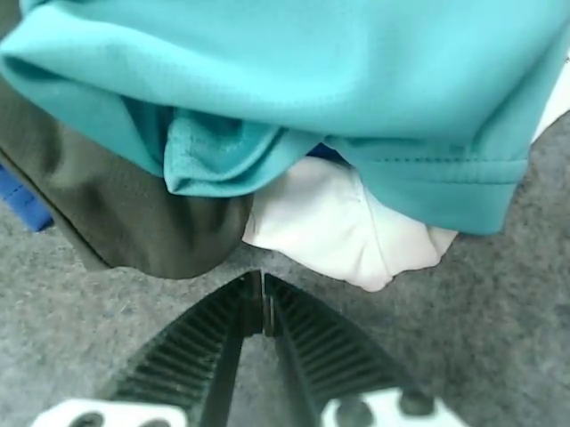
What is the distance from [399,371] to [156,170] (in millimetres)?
78

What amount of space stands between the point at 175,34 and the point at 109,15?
1.4 centimetres

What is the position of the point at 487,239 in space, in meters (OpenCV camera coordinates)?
(0.084, 0.010, 0.166)

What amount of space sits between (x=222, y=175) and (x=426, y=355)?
105mm

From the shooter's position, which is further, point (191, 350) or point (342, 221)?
point (342, 221)

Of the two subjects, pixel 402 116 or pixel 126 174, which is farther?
pixel 126 174

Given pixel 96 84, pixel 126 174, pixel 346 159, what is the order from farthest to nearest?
pixel 346 159, pixel 126 174, pixel 96 84

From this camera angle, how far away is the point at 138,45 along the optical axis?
77 mm

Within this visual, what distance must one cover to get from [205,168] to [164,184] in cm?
1.7

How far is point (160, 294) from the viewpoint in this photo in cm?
15.6

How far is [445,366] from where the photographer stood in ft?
0.49

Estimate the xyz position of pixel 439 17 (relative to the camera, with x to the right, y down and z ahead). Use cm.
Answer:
(3.3, -4.2, 8.6)

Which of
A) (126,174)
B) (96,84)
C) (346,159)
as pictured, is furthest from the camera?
(346,159)

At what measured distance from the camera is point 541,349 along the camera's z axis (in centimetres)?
15.4

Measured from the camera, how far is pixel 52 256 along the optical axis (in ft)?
0.52

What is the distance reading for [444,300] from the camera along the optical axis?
15.8 cm

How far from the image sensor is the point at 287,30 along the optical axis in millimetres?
81

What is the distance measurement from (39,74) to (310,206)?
0.10 metres

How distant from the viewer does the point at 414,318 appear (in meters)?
0.16

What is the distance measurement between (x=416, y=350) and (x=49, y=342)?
13.7cm

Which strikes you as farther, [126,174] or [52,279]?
[52,279]

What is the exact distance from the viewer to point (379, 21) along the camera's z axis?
82mm

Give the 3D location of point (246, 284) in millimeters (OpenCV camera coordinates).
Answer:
(-12, 21, 124)
